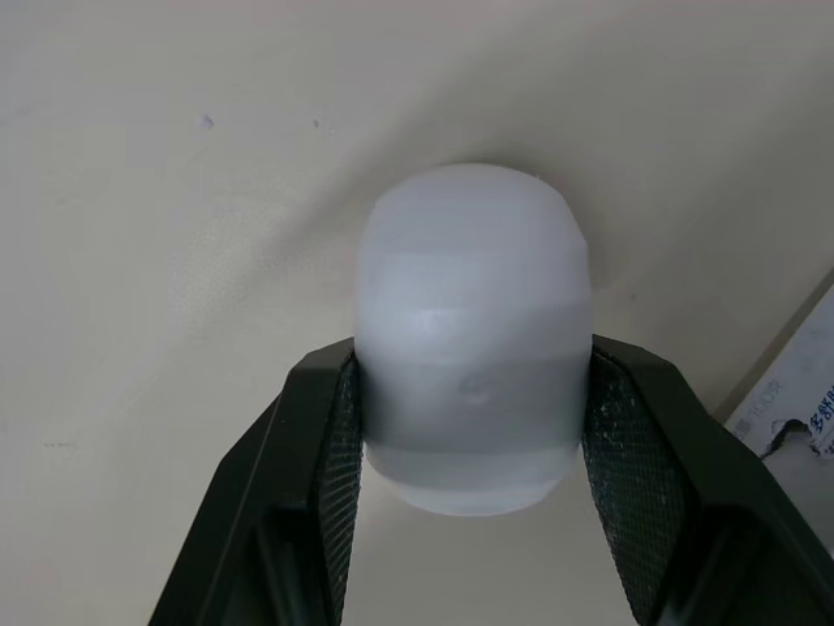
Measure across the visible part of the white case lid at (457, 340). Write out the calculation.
Real size ≈ 4.0 cm
Edges: (355, 340), (590, 340)
Size in the image = 590 - 355 = 235 px
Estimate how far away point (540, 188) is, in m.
0.09
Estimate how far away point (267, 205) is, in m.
0.10
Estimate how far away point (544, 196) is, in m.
0.09
